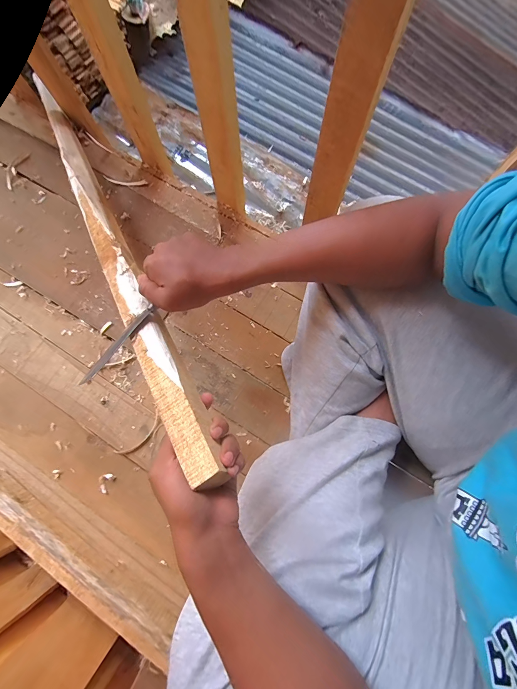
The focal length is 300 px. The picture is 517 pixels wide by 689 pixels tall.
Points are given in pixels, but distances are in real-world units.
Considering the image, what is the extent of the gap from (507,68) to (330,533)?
2.410 m

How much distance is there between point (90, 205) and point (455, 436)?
2.037ft

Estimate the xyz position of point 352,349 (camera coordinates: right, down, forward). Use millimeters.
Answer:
(120, 6, 383)

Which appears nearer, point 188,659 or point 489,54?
point 188,659

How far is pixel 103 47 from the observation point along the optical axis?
1.503ft

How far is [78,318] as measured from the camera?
578 millimetres

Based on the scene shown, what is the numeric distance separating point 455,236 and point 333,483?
30.6 centimetres

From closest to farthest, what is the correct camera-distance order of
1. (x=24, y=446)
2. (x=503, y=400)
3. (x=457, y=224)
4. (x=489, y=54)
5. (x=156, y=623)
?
(x=457, y=224) → (x=503, y=400) → (x=156, y=623) → (x=24, y=446) → (x=489, y=54)

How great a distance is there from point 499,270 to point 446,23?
6.785 feet

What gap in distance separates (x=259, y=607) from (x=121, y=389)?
0.410 metres

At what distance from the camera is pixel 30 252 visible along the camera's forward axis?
61.0 centimetres

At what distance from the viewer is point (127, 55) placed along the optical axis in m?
0.476

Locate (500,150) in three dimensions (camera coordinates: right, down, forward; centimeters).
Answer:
(111.4, -89.2, 137.4)

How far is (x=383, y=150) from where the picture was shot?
1.330m

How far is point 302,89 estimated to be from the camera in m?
1.340

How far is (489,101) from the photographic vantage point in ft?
4.845

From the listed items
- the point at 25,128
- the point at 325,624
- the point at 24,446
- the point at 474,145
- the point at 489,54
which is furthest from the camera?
the point at 489,54

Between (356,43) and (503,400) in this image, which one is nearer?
(356,43)

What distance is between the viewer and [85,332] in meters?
0.574

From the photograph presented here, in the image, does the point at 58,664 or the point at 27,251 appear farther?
the point at 27,251

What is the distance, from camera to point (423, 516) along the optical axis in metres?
0.416

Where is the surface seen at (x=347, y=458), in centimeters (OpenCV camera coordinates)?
(11.5, 14.8, 38.6)

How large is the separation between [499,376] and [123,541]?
58.9 cm
